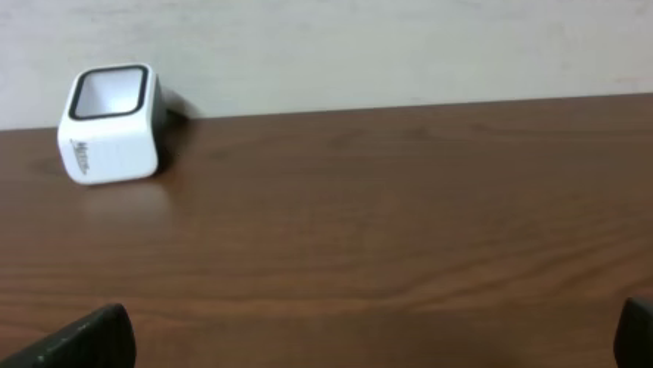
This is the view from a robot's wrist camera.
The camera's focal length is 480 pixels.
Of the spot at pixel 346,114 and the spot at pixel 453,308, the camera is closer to the spot at pixel 453,308.
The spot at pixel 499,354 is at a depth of 28.2 cm.
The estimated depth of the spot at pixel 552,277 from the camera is 32.9 cm.
